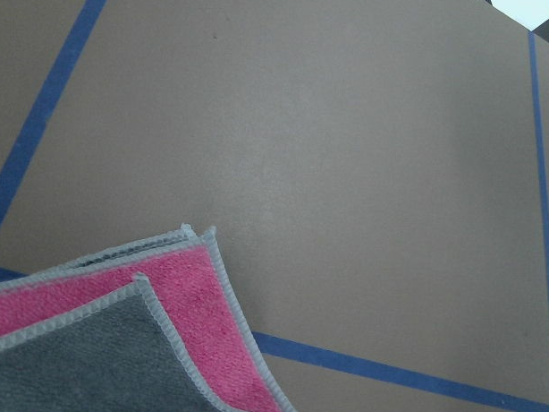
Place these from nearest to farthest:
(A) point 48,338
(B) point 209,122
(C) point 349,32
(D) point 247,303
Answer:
(A) point 48,338 → (D) point 247,303 → (B) point 209,122 → (C) point 349,32

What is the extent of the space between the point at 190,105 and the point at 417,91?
19.9 cm

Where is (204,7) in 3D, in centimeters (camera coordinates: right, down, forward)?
(-4.9, -13.7, 28.9)

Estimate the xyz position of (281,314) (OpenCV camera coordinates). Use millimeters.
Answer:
(4, 63, 241)

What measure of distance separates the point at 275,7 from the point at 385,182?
0.156 meters

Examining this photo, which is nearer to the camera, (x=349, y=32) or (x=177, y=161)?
(x=177, y=161)

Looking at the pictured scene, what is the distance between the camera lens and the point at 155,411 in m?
0.193

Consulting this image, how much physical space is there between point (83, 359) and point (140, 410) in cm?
3.5

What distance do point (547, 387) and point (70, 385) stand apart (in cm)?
32.6

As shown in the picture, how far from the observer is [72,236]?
0.686ft

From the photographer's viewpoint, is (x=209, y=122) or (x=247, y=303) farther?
(x=209, y=122)

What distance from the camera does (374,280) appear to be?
27.5 centimetres

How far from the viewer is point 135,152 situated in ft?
0.775

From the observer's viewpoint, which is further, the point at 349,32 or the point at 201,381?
the point at 349,32

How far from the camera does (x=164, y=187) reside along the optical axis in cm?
23.7

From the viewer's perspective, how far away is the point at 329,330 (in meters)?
0.250

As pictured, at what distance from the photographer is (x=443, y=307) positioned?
29.1 centimetres

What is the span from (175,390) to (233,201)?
0.356 feet

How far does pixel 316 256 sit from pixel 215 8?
186 mm

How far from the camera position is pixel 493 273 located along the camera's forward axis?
322mm

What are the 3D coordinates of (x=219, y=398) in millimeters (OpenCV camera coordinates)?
(-27, 96, 206)

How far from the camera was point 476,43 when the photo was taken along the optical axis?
0.413 meters

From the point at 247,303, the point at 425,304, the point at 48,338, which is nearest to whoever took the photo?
the point at 48,338
